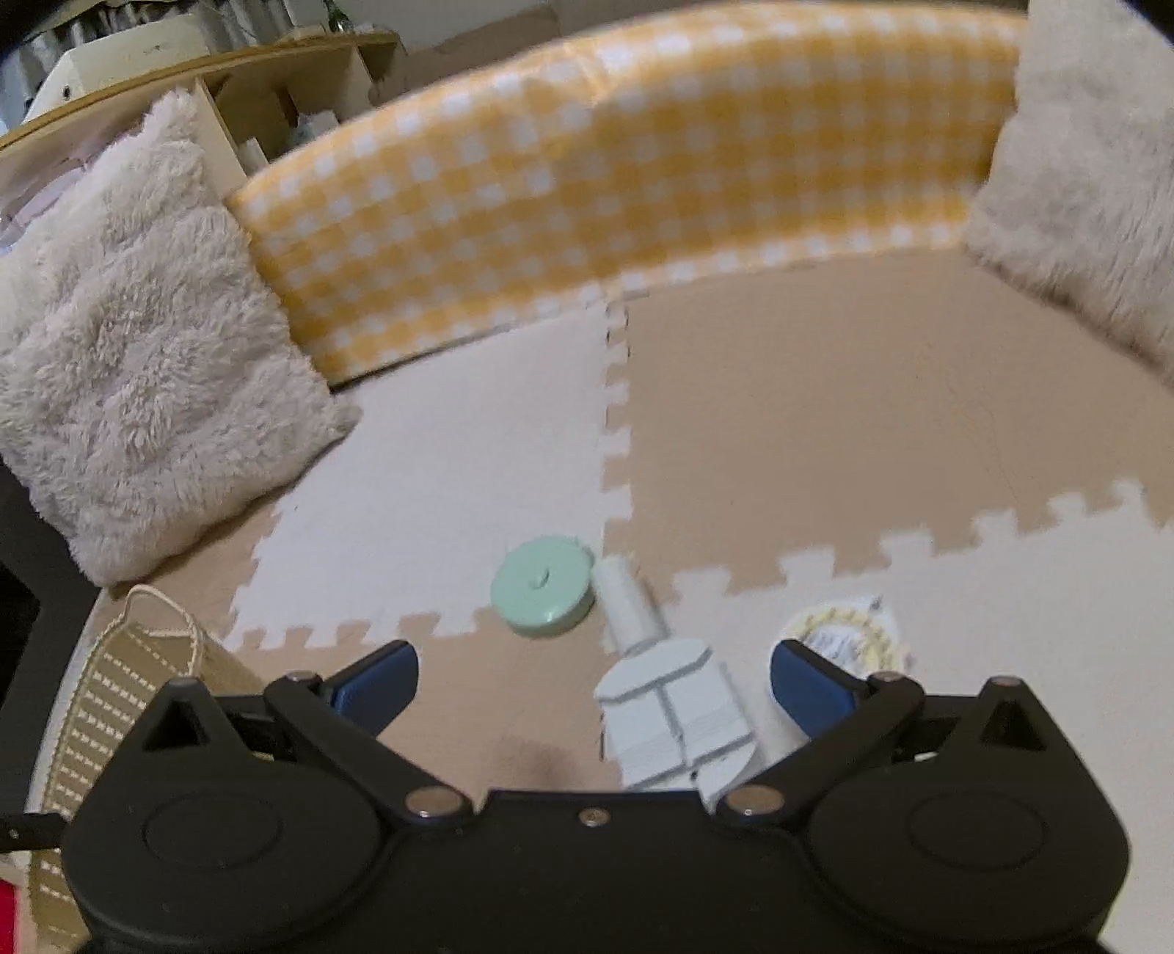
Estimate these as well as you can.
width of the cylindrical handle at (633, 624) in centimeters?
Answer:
Roughly 1.8 centimetres.
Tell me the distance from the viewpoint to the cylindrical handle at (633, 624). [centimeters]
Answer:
I'd estimate 20.5 centimetres.
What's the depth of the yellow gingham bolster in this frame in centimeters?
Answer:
Estimated at 32.0 centimetres.
